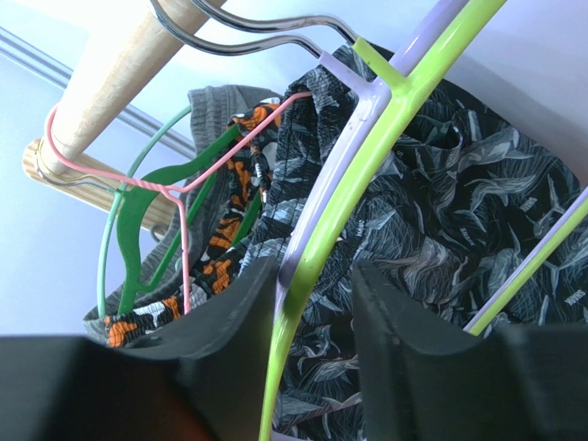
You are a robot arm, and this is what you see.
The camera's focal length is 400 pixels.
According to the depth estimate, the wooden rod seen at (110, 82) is 6.9 inches from the camera.
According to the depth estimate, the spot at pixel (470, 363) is 1.7 inches from the camera.
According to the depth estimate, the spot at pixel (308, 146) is 15.2 inches from the camera.
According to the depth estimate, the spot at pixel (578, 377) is 1.2 inches from the camera.
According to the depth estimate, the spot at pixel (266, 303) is 4.7 inches from the camera.
